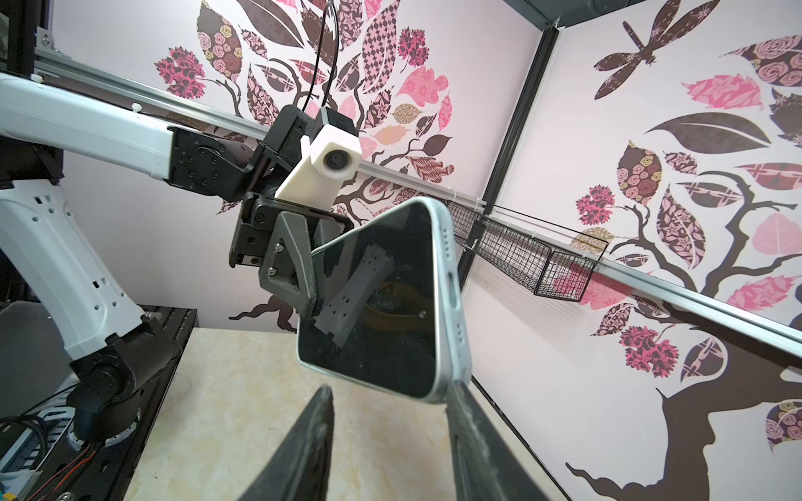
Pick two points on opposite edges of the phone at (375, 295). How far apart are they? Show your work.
Actual size ≈ 7.6 cm
Edges: (367, 223), (388, 392)
Size in the image = √((388 − 367)² + (392 − 223)²) = 170 px
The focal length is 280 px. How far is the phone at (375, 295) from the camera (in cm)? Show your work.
Depth = focal length × actual size ÷ size in the image = 280 × 7.6 ÷ 170 = 12.5 cm
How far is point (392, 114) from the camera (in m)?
0.73
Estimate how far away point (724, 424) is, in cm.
42.5
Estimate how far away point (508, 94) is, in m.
0.83
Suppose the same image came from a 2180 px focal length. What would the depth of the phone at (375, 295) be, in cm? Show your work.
Depth = focal length × actual size ÷ size in the image = 2180 × 7.6 ÷ 170 = 97.5 cm
